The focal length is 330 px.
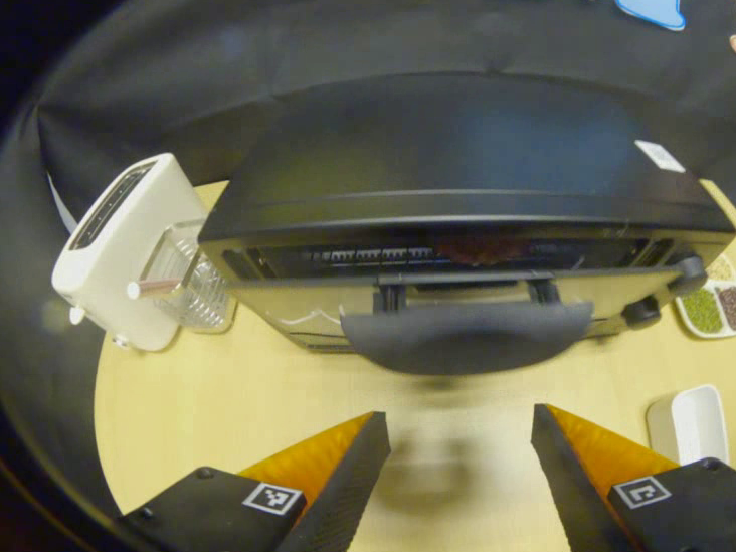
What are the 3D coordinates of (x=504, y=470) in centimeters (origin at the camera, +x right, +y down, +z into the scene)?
(9.2, 17.1, 18.8)

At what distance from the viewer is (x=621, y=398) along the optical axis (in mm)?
190

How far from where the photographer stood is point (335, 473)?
0.10 meters

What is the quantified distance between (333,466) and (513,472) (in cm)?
17.3

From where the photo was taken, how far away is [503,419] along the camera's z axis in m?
0.21

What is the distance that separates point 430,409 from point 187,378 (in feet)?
0.83

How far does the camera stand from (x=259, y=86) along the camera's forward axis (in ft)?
1.15

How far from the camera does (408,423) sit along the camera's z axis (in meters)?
0.23

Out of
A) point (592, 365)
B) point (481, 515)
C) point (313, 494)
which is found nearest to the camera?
point (313, 494)

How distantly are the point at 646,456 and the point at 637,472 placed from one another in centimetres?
1.2

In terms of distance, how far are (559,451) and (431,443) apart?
0.15 metres

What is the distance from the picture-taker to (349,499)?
0.09m

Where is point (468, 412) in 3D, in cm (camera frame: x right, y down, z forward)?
(7.2, 12.3, 22.3)

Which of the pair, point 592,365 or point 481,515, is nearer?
point 481,515

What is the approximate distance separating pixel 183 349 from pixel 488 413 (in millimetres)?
318

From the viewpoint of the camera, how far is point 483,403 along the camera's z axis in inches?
8.84

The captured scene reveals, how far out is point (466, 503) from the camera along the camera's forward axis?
0.586 feet

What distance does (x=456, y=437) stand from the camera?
0.21 meters

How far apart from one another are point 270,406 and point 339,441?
0.546ft

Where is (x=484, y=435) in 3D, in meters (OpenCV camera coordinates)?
(0.081, 0.142, 0.208)

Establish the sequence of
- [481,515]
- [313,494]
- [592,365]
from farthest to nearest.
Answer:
[592,365] → [481,515] → [313,494]
